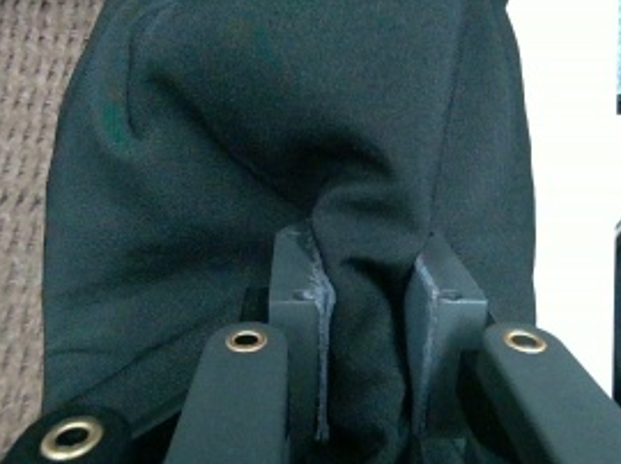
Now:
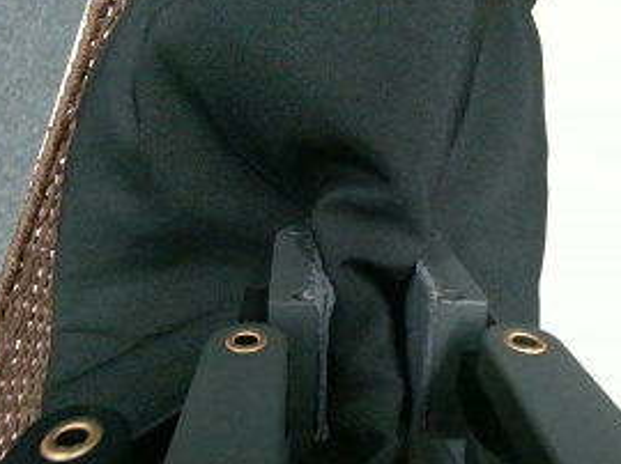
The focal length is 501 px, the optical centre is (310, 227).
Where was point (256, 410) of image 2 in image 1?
on the gripper
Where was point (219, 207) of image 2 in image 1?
moved
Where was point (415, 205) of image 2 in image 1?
moved
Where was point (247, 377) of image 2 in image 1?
on the gripper
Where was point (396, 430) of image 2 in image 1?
moved
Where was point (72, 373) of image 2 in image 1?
moved
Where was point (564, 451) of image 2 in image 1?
on the gripper
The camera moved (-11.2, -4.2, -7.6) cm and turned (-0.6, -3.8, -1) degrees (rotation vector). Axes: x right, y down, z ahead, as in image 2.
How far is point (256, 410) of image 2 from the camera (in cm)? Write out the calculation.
In image 1: it moves with the camera, so can't triangulate
Depth ≈ 5.6 cm
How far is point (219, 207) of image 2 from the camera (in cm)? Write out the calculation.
In image 1: it moved, so can't triangulate
Depth ≈ 10.7 cm
